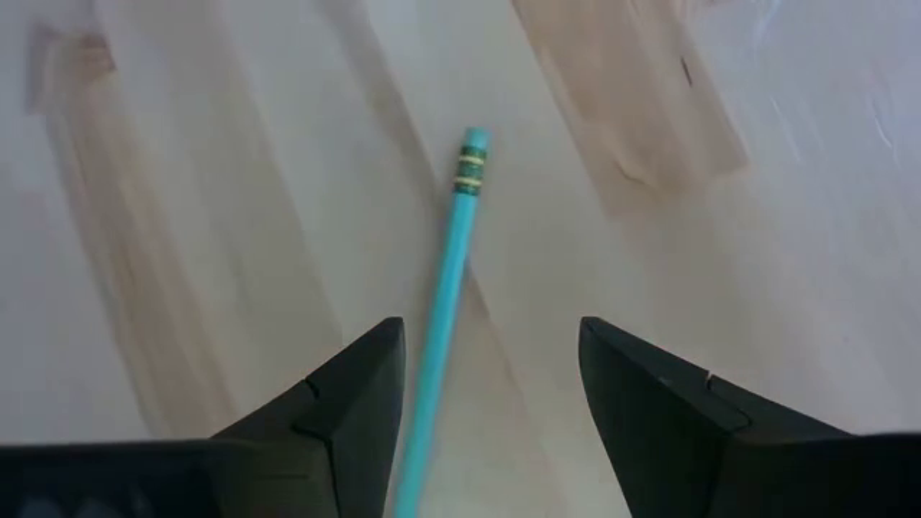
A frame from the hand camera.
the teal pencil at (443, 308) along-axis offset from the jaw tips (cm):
3.3
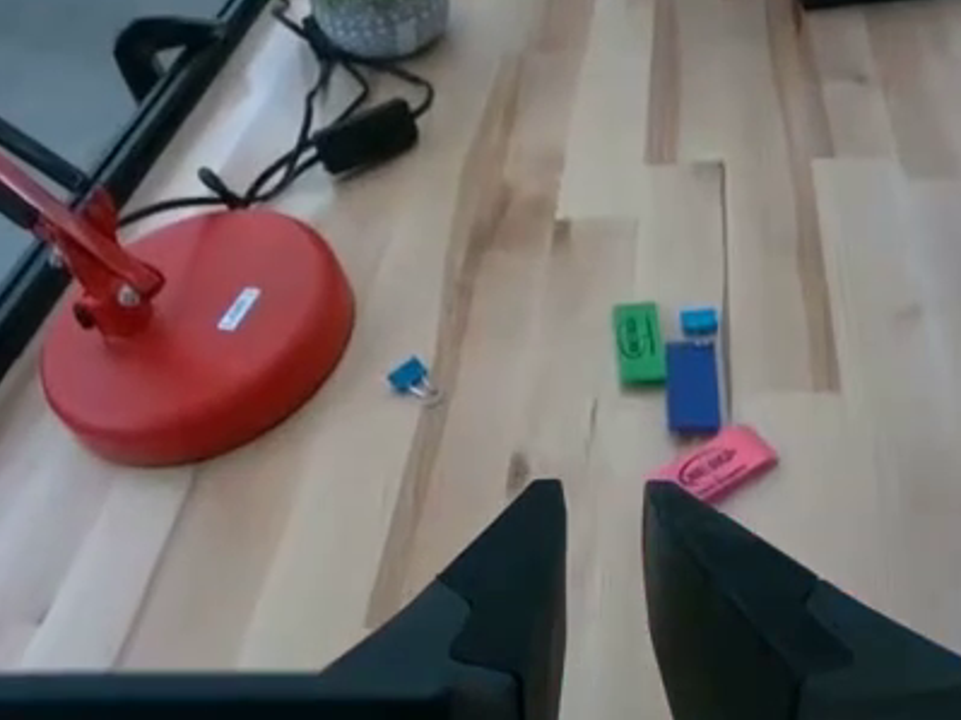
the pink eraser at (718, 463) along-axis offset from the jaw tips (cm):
16.9
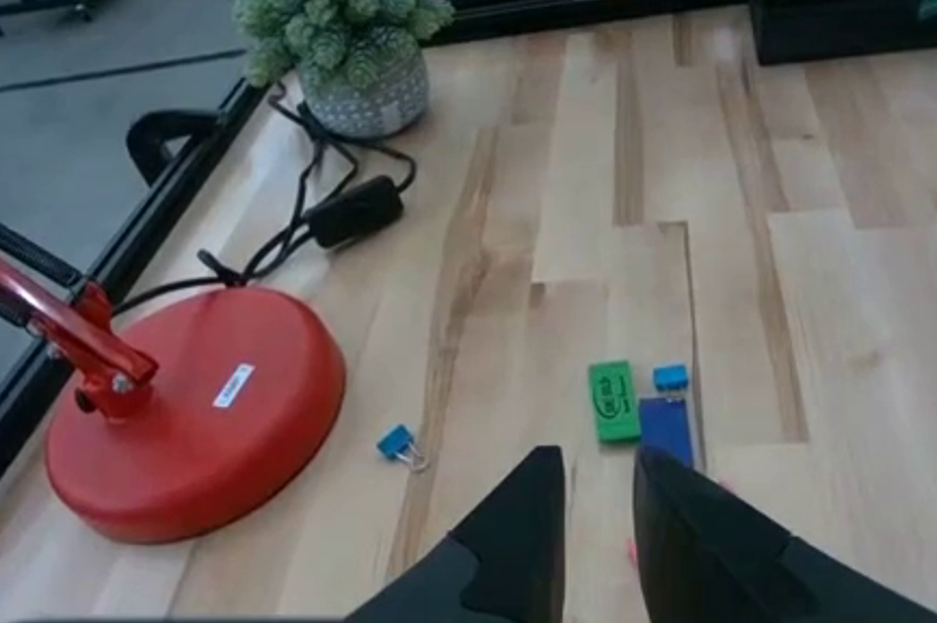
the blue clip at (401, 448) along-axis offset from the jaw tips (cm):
19.4
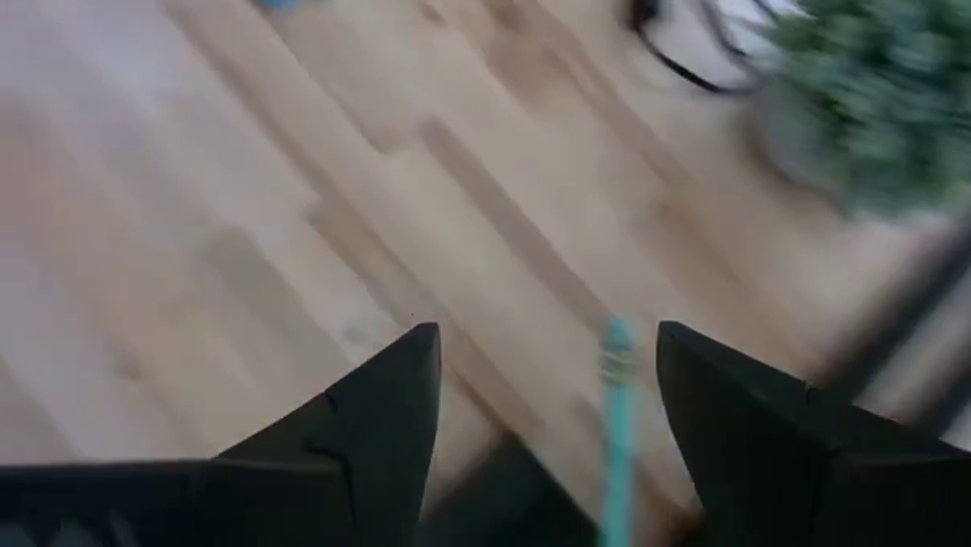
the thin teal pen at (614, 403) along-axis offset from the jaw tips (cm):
16.0
